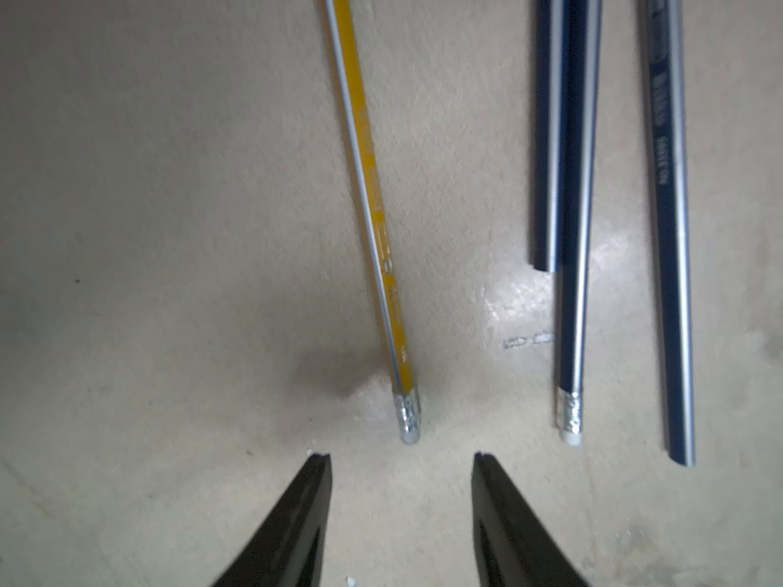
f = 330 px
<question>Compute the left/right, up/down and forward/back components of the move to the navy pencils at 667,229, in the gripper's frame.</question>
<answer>The hand-frame displacement from the fingertips to the navy pencils at 667,229 is 72 mm to the right, 60 mm up and 26 mm forward.</answer>
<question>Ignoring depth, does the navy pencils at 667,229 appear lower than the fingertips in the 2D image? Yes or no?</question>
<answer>No.</answer>
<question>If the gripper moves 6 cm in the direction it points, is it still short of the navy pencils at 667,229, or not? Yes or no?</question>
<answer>no</answer>
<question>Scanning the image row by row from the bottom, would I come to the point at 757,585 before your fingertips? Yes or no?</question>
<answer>Yes.</answer>
